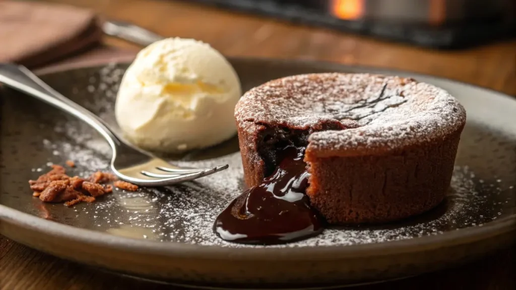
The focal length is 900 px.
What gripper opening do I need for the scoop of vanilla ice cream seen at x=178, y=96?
53 mm.

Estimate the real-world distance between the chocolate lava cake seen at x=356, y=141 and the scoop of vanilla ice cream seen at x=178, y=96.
106 mm.

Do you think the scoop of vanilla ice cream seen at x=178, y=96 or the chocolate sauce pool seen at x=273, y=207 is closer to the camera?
The chocolate sauce pool.

